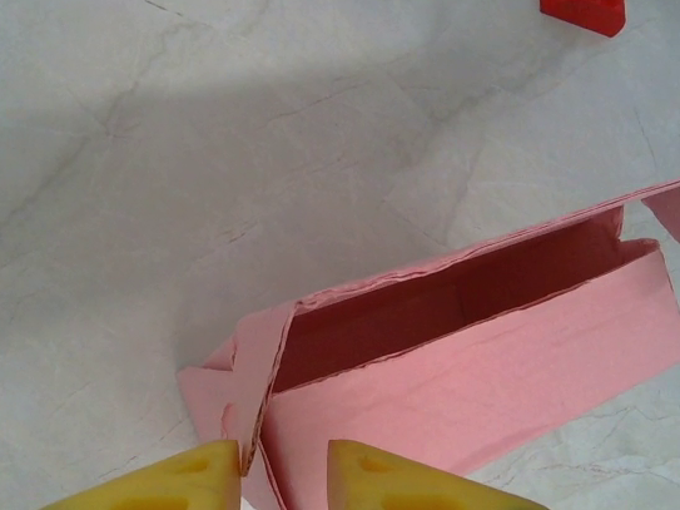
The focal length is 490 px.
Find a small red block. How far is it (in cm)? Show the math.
Position in the image: (585, 3)
Edge pixels: (541, 7), (624, 7)
Apparent size = 624 - 541 = 83 px
Real size ≈ 5.4 cm
Distance = focal length · real size / apparent size = 490 · 5.4 / 83 = 31.9 cm
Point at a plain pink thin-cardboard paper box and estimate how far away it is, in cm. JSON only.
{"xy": [450, 360], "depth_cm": 12.9}
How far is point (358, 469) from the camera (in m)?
0.076
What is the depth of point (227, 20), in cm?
23.9
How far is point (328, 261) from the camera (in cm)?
23.7
